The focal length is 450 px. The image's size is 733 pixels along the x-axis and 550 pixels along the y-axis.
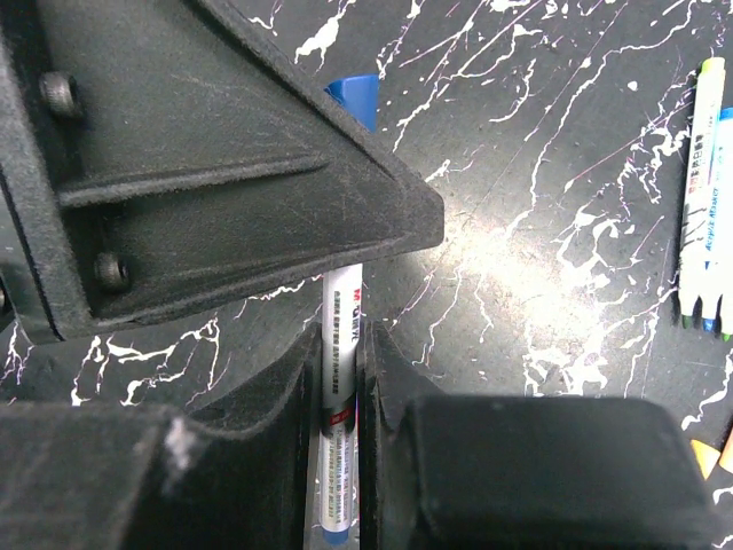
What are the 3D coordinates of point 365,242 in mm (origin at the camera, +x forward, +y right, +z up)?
(104, 0, 9)

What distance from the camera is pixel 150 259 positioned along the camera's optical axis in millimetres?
88

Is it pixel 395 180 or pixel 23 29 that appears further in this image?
pixel 395 180

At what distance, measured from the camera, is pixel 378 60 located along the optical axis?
0.248 metres

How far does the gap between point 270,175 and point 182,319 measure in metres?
0.197

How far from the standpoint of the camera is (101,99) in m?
0.077

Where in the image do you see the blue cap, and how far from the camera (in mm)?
(356,101), 98 mm

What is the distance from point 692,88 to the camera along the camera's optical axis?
9.09 inches

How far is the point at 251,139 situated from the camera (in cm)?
8.8

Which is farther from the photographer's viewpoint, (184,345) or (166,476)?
(184,345)

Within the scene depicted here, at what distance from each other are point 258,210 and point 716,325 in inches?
9.78

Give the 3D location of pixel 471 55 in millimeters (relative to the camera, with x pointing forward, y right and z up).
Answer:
(243, 56, 121)

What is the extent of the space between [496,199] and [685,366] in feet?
0.429

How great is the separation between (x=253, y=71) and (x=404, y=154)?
0.560 feet

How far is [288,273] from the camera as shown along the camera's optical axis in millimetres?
95

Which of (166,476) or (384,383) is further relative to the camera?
(384,383)

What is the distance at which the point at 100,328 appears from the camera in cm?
7.5

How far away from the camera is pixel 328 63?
0.251m
